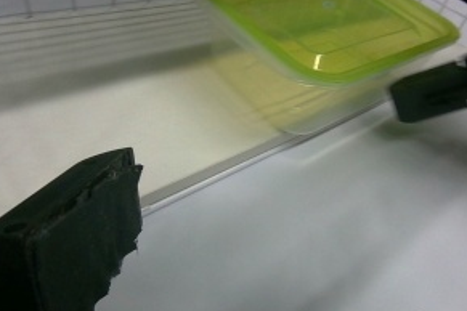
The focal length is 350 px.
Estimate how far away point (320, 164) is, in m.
0.208
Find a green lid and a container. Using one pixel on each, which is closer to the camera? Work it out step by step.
Green lid: pixel (332, 39), depth ≈ 28.4 cm
Container: pixel (318, 77), depth ≈ 15.9 cm
Compare the depths: 15.9 < 28.4
Answer: container
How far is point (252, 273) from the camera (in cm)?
15.3
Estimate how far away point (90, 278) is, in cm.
6.5
